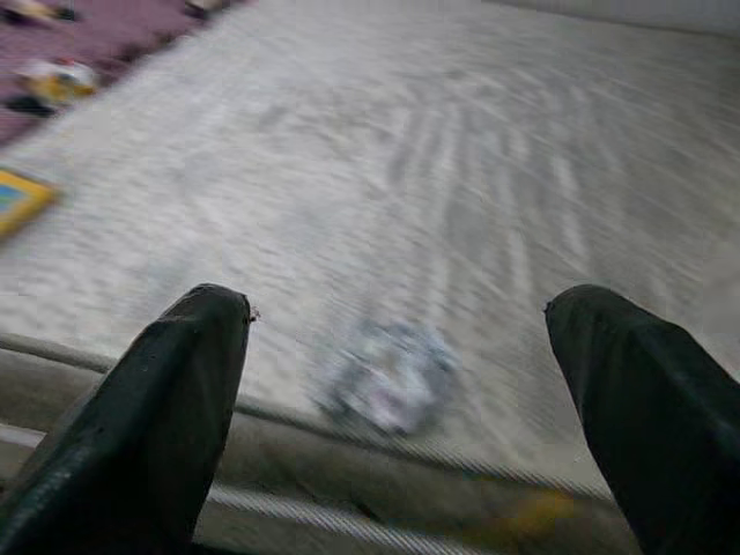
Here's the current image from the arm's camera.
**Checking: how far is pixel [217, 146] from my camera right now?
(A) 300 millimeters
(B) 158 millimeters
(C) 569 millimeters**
(C)

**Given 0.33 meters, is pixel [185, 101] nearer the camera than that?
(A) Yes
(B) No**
(B)

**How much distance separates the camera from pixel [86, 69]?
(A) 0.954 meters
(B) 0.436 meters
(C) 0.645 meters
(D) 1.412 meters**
(C)

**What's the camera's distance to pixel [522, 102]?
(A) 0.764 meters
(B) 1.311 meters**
(A)

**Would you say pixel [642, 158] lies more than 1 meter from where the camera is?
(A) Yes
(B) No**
(B)

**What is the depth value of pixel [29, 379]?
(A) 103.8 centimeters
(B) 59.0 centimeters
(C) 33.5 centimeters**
(C)

